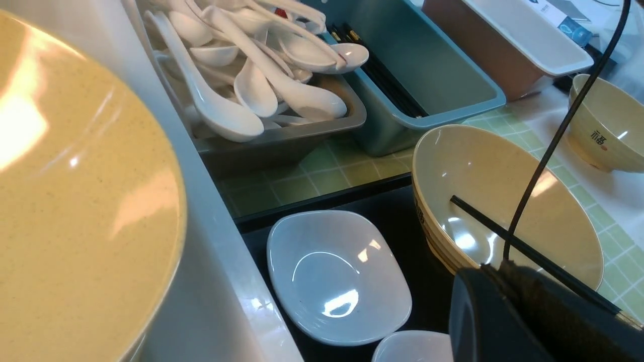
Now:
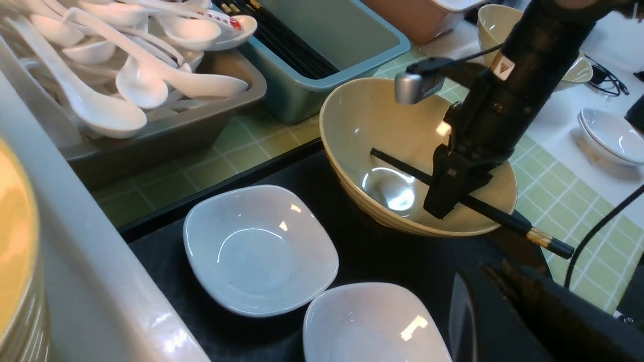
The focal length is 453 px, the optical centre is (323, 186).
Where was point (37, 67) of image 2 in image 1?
[167, 60]
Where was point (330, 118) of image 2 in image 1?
[423, 156]
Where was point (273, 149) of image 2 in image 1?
[355, 178]
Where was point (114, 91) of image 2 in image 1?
[231, 96]
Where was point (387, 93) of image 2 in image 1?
[479, 143]
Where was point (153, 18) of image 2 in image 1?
[271, 33]
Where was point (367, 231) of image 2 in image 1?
[439, 278]
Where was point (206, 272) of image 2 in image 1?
[282, 287]
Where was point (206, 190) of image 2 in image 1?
[288, 205]
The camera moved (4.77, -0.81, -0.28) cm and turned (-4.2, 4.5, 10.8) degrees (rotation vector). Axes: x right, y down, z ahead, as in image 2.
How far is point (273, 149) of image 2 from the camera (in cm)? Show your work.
In image 1: (355, 178)
Lens distortion: small
Without the rotation = (355, 178) rotated by (4.2, -4.5, -10.8) degrees = (314, 142)
Shift in x = 314 − 273 = 41 px
Pixels from centre = 314 − 323 = -9 px
Depth = (focal length × move right − pixels from centre × move ahead) / shift = (453 × 4.77 − (-9) × (-0.28)) / 41 = (2160.81 − 2.52) / 41 = 2158.29 / 41 = 52.6 cm
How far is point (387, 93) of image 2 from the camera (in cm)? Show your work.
In image 1: (479, 143)
Lens distortion: small
Without the rotation = (479, 143) rotated by (4.2, -4.5, -10.8) degrees = (428, 86)
Shift in x = 428 − 387 = 41 px
Pixels from centre = 428 − 323 = 105 px
Depth = (focal length × move right − pixels from centre × move ahead) / shift = (453 × 4.77 − 105 × (-0.28)) / 41 = (2160.81 − (-29.4)) / 41 = 2190.21 / 41 = 53.4 cm
